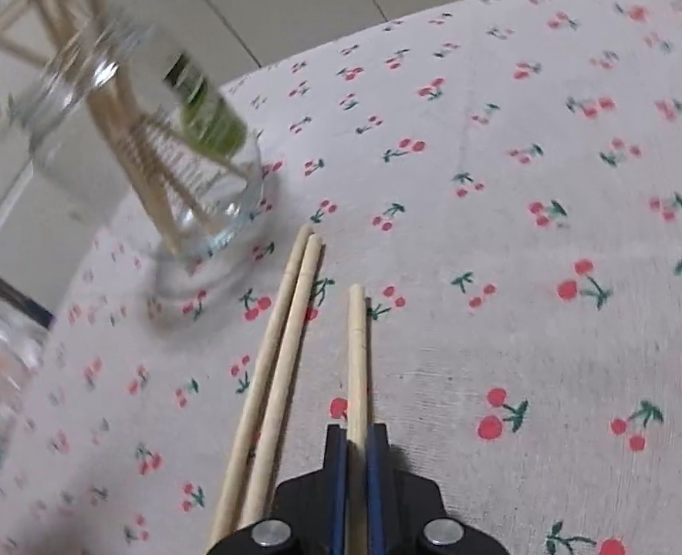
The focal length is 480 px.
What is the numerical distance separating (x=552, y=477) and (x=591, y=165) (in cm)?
10.4

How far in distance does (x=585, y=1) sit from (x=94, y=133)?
24.4cm

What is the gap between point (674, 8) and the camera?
6.44 inches

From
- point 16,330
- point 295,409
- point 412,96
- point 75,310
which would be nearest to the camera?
point 295,409

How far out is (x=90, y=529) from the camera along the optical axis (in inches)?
6.60

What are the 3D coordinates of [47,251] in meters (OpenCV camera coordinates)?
(-0.740, -0.083, 1.038)

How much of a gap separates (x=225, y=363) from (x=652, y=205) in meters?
0.162

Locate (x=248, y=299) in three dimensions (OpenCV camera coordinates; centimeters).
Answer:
(-3.8, 0.9, 19.4)

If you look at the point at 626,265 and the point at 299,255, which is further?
the point at 299,255

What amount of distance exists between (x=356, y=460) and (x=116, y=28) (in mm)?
182

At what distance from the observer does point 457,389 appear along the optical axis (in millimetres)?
127

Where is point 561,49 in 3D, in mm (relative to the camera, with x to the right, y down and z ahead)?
(99, -108, 185)

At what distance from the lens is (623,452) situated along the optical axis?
0.307 ft

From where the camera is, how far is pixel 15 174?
0.962 metres

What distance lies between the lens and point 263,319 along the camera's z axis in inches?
7.17

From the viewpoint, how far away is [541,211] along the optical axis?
0.476 ft

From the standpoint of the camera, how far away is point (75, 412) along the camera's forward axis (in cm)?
21.9

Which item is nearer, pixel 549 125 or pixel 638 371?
pixel 638 371

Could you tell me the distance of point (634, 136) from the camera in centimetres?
14.1

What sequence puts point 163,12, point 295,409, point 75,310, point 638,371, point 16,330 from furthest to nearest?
point 163,12 > point 16,330 > point 75,310 > point 295,409 > point 638,371

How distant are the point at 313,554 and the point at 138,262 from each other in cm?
23.2

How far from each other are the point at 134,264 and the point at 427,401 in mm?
207

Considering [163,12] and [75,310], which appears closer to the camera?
[75,310]
